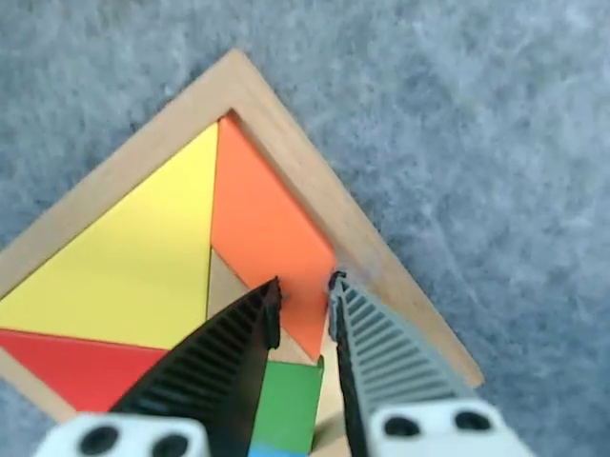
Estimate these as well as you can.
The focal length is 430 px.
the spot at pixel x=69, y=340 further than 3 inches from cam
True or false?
true
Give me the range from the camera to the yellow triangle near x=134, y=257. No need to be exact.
It's 5 inches away.
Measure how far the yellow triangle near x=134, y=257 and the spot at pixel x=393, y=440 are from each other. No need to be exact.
Approximately 3 inches.
